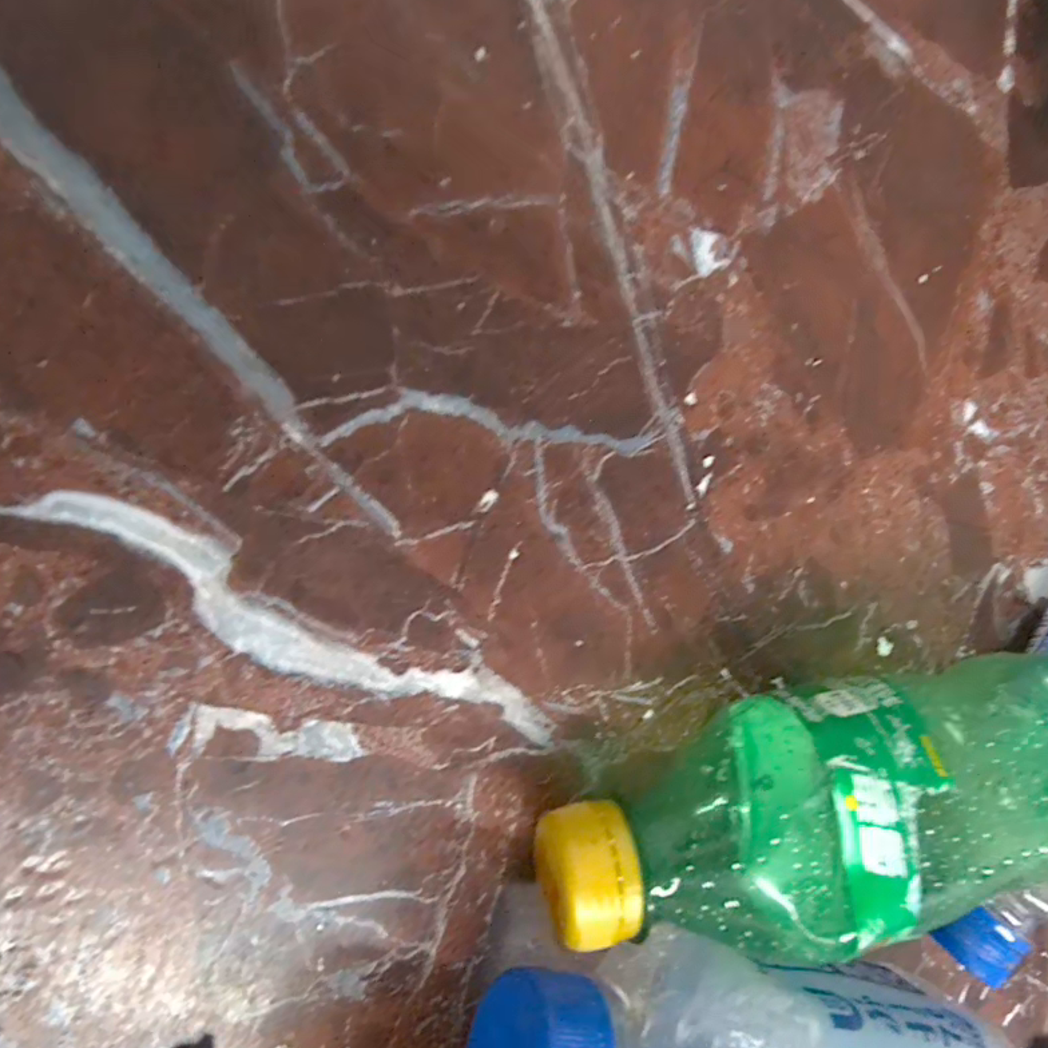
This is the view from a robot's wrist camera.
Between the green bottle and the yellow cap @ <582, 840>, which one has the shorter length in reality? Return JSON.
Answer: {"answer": "yellow cap"}
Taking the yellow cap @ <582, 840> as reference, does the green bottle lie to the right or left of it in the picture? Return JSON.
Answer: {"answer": "right"}
